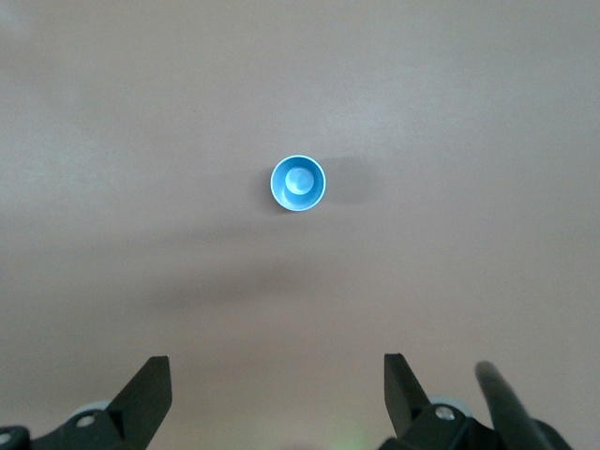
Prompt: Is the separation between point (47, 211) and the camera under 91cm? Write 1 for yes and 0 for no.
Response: 1

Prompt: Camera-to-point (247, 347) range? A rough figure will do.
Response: Estimated at 67cm.

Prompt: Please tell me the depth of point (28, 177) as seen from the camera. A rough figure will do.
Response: Maybe 63cm.

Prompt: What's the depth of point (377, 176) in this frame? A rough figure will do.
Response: Somewhere near 61cm.

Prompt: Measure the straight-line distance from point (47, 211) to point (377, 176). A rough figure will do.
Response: Approximately 58cm.

